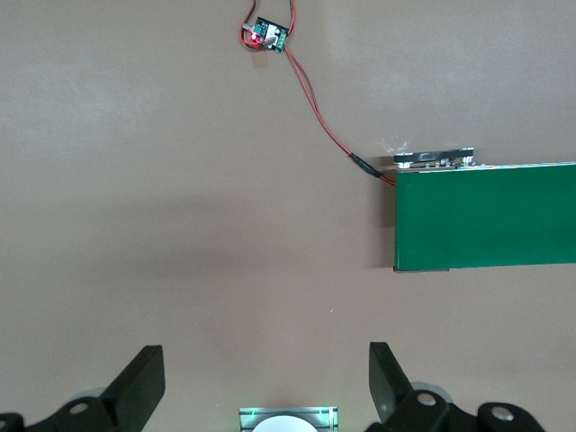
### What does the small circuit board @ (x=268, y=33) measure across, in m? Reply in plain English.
From the image, the width of the small circuit board @ (x=268, y=33) is estimated at 0.035 meters.

